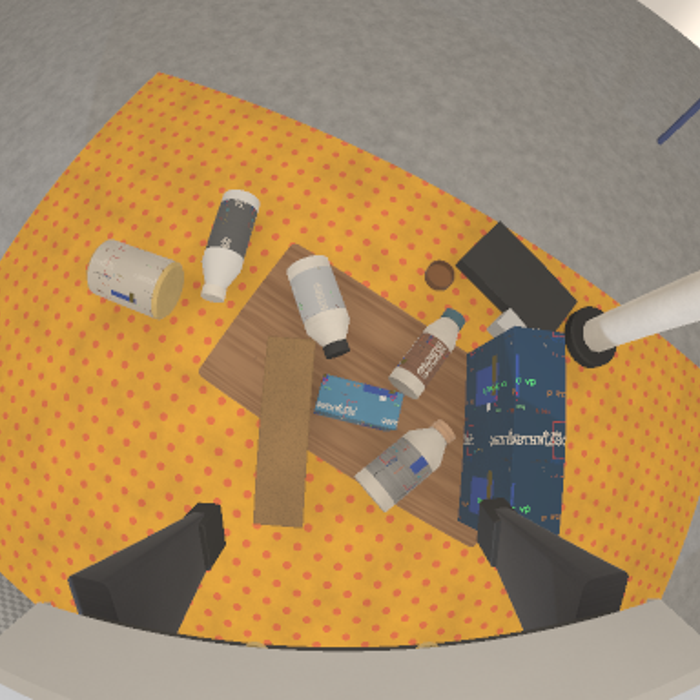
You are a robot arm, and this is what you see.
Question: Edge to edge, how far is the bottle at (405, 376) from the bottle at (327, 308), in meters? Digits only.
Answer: 0.055

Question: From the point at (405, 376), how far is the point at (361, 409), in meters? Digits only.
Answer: 0.069

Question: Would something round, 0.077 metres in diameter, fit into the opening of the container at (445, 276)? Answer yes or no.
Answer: no

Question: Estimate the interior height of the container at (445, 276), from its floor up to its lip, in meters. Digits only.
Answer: 0.012

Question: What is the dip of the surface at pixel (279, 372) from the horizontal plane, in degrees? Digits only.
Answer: 0

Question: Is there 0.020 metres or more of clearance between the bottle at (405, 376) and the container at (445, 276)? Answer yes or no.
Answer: yes

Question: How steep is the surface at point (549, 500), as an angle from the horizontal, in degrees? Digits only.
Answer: 0

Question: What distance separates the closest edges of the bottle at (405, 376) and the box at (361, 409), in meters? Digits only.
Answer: 0.014

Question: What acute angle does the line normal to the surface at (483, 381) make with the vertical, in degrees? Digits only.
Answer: 90

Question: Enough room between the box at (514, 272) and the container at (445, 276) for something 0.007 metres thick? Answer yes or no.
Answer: yes

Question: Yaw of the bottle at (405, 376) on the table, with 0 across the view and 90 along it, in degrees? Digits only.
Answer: 52

